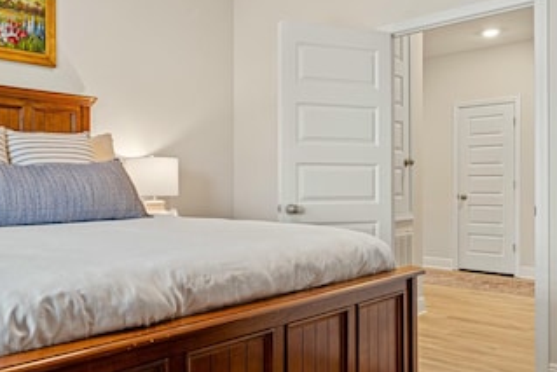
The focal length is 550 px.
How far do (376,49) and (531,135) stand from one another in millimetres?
3772

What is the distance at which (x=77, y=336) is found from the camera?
996 mm

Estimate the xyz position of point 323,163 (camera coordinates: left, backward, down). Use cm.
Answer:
(-27, -363, -15)

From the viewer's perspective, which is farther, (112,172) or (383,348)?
(112,172)

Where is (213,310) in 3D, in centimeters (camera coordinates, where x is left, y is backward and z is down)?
(16, -131, 30)

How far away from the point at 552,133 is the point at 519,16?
9.69 ft

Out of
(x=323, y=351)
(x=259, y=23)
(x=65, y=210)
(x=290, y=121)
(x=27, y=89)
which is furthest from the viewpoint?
(x=259, y=23)

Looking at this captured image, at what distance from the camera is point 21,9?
3.00 metres

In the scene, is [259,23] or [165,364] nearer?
[165,364]

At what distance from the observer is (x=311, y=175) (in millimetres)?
3587

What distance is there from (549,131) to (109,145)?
2.37 metres

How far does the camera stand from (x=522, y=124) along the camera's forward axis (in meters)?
6.95

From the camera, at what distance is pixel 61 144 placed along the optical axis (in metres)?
2.57

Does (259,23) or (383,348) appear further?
(259,23)

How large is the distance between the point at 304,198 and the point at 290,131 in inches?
16.9

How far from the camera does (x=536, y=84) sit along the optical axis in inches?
129

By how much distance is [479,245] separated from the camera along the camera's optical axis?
7122mm

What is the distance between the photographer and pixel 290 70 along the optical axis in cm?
352

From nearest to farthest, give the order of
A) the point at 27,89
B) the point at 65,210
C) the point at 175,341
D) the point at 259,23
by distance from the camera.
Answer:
1. the point at 175,341
2. the point at 65,210
3. the point at 27,89
4. the point at 259,23

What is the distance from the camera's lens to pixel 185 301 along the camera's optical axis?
1237 mm

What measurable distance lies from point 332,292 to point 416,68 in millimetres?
4000

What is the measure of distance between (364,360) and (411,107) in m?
3.54

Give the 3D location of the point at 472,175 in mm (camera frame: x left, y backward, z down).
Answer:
(-2275, -7271, -129)
